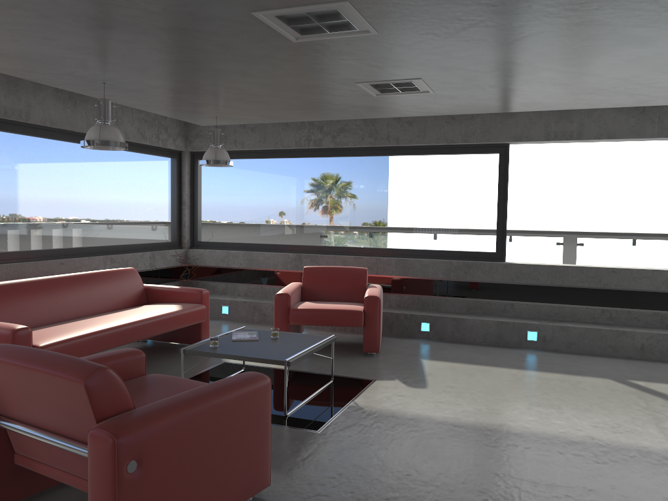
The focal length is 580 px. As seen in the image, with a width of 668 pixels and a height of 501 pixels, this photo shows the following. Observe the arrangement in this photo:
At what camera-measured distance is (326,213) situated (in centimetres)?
824

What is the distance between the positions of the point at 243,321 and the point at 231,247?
1.23 meters

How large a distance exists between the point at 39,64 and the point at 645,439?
5.21m

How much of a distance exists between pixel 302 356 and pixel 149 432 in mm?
2238

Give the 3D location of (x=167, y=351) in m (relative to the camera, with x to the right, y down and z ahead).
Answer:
(-1.83, 1.11, 6.36)

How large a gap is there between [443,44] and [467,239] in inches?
163

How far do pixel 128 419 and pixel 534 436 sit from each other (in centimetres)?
288

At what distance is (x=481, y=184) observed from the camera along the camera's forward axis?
7.47 m

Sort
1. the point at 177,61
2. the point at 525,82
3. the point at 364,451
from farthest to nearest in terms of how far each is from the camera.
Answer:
1. the point at 525,82
2. the point at 177,61
3. the point at 364,451

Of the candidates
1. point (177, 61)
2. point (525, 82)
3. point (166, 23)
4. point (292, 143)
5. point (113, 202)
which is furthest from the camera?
point (292, 143)

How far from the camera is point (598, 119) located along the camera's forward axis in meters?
6.78

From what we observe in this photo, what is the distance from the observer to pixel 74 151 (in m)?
6.96

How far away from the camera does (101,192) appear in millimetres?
7394

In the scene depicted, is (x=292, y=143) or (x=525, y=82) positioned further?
(x=292, y=143)

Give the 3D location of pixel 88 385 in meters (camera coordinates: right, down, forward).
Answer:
(-1.00, 0.55, 2.37)

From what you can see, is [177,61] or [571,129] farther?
[571,129]

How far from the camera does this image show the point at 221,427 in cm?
278

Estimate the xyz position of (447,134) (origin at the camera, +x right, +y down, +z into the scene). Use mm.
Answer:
(1448, -1485, 7399)

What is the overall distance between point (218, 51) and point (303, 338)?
8.32ft

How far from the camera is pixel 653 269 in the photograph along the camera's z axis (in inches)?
262

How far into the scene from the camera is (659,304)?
665cm

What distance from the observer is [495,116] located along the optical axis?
283 inches

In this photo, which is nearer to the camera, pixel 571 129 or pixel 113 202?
pixel 571 129
